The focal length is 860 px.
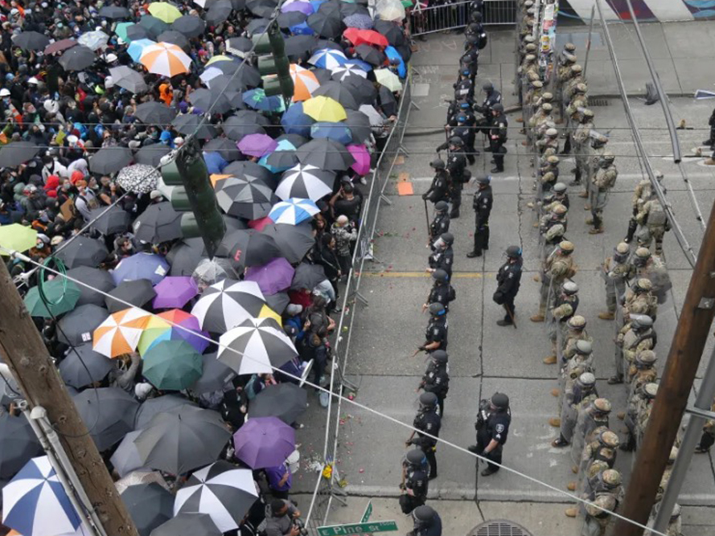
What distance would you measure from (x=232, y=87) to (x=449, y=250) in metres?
5.66

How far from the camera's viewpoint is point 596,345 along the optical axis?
11885mm

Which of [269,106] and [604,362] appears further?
[269,106]

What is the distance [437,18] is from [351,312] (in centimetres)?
1102

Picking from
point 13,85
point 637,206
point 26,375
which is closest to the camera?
point 26,375

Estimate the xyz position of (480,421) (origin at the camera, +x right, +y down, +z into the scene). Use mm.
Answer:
(1402, 1751, 9798)

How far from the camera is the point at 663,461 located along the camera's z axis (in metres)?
7.00

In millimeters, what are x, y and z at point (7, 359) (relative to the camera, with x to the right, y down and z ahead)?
(-2085, 547, 5284)

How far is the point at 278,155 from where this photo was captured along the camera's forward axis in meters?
13.3

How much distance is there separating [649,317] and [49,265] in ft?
24.9

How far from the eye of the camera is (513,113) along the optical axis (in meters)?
18.0

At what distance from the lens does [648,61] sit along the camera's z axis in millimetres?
7920

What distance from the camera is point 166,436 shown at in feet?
28.6

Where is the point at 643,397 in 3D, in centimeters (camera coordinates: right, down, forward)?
(318, 144, 945)

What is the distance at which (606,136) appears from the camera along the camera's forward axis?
15243mm

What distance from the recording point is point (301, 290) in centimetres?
1170

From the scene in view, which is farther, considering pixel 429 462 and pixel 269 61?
pixel 269 61

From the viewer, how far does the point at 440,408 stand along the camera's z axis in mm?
10632

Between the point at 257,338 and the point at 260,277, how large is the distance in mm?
1657

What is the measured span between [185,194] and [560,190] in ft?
20.7

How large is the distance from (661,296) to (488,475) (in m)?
3.42

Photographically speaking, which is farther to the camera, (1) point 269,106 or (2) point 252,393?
(1) point 269,106

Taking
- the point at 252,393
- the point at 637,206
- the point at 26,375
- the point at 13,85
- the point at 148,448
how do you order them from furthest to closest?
the point at 13,85 → the point at 637,206 → the point at 252,393 → the point at 148,448 → the point at 26,375
